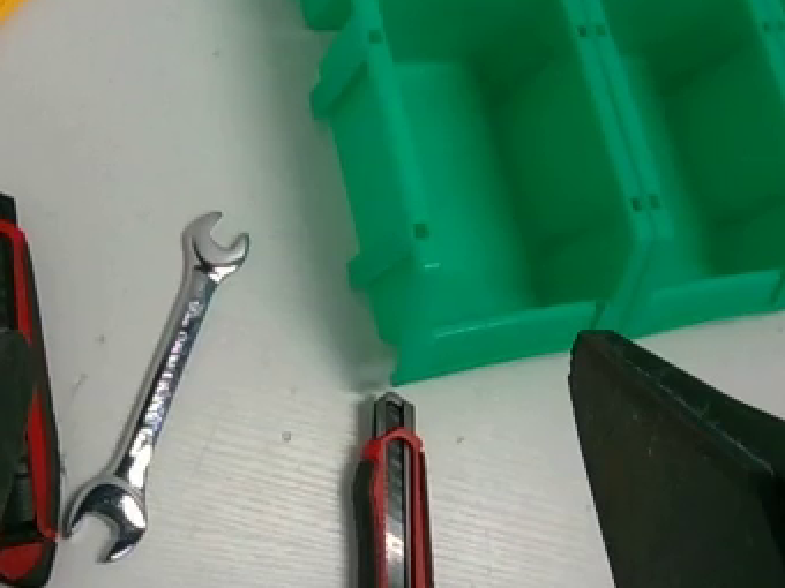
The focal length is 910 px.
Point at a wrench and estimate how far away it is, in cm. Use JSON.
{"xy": [114, 496], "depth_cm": 36.5}
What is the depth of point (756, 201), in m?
0.486
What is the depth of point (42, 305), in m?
0.381
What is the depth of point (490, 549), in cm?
41.8
